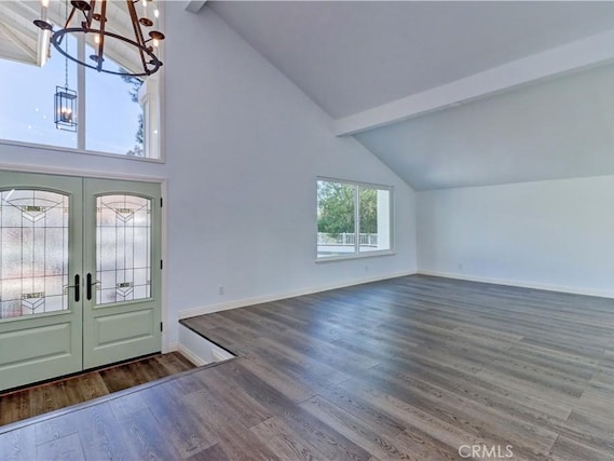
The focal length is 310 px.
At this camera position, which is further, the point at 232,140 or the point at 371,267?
the point at 371,267

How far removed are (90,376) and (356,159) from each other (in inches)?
225

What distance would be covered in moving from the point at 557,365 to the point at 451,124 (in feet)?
13.3

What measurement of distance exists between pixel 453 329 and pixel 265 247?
301 centimetres

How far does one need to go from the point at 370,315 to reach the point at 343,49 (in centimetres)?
393

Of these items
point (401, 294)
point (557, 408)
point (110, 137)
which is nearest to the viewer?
point (557, 408)

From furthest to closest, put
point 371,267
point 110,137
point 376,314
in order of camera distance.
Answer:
point 371,267
point 376,314
point 110,137

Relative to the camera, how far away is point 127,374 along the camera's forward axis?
3618 millimetres

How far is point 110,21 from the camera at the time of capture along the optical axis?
431cm

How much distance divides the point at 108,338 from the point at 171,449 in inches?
95.9

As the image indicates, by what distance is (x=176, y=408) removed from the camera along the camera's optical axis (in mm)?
2303

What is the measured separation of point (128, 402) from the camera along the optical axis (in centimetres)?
240

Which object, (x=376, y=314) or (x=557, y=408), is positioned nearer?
(x=557, y=408)

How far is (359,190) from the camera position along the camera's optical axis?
7001 millimetres

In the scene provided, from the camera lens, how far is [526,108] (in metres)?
4.66

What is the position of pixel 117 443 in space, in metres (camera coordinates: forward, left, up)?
(1.98, 1.19, -1.33)

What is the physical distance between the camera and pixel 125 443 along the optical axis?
198 cm

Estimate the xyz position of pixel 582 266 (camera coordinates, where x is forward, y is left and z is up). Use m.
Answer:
(5.83, -5.21, -0.67)

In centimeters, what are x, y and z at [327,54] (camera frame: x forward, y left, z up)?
(481, -32, 271)

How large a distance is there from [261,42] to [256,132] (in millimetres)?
1401

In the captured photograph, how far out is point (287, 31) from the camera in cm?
465

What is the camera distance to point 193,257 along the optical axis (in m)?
4.43

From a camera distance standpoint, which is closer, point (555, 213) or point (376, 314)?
point (376, 314)
